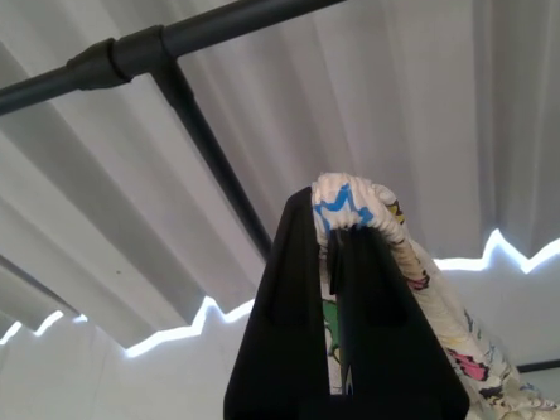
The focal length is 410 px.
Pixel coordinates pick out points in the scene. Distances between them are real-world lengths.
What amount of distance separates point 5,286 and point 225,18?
5.405 ft

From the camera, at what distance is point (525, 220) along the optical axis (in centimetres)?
115.1

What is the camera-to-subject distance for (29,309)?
164.3 centimetres

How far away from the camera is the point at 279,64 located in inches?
33.07

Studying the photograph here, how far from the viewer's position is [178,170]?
104.9 centimetres

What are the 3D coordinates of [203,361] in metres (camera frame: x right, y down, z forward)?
(-0.250, 0.498, 1.361)

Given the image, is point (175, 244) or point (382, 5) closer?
point (382, 5)

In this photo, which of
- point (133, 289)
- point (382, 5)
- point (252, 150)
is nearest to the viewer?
point (382, 5)

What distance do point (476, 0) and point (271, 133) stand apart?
48.7 cm

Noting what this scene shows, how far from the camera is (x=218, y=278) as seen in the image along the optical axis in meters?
1.322

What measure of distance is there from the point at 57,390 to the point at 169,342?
0.445 metres

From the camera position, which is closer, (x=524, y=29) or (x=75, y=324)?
(x=524, y=29)

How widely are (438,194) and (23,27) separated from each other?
998 millimetres

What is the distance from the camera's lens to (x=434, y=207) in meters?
1.146

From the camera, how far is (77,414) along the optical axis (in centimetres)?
138.3

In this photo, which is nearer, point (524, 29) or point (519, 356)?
point (524, 29)

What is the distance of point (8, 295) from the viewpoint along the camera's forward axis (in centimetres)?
157.5

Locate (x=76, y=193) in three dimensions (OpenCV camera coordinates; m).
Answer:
(-0.528, -0.043, 1.074)

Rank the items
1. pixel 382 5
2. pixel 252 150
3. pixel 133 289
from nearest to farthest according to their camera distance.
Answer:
pixel 382 5 → pixel 252 150 → pixel 133 289

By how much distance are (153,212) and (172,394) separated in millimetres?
616

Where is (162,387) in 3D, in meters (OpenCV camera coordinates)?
(-0.384, 0.581, 1.348)

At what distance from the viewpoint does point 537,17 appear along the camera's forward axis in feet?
2.485

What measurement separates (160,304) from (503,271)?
109.2 centimetres
